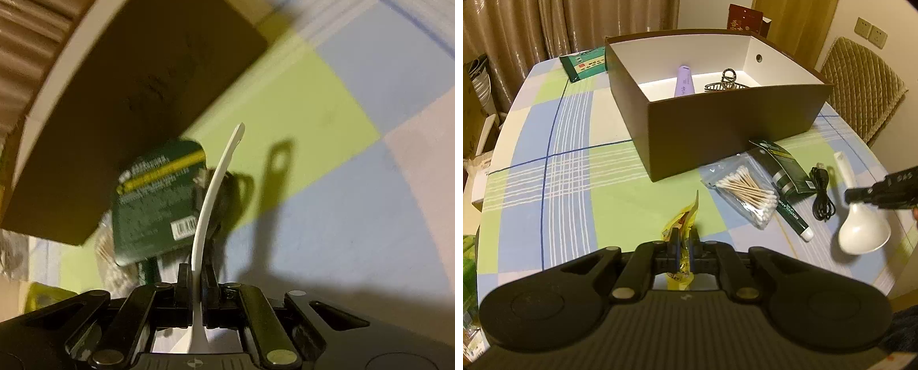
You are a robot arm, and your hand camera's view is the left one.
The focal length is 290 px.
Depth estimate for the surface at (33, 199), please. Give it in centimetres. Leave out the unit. 26.9
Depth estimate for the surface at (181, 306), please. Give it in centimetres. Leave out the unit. 9.2
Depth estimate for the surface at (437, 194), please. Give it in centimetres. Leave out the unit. 12.4
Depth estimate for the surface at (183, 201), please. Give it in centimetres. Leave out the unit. 23.2
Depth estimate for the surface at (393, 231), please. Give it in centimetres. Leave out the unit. 13.5
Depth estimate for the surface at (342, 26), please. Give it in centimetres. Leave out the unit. 19.4
